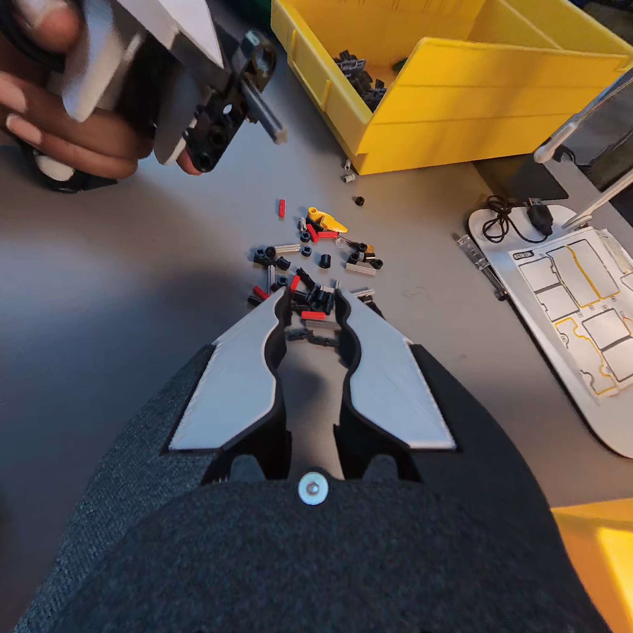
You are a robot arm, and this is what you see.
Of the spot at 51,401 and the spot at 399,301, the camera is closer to the spot at 51,401.
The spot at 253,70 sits 7.3cm from the camera.
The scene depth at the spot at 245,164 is 22.8cm.
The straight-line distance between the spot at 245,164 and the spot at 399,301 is 17.3cm.
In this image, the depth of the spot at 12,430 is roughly 12.3cm.
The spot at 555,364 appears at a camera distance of 20.0cm.
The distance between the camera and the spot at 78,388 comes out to 13.6cm.
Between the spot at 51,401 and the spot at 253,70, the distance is 16.8cm.
